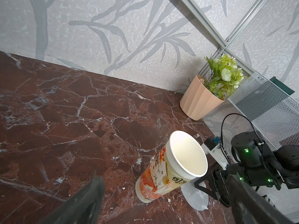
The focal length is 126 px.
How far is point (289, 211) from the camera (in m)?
0.60
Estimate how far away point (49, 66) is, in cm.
39.2
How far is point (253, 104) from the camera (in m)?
0.62
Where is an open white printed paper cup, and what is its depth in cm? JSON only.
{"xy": [160, 178], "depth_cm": 23.5}
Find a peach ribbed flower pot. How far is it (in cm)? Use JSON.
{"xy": [198, 101], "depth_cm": 65.4}
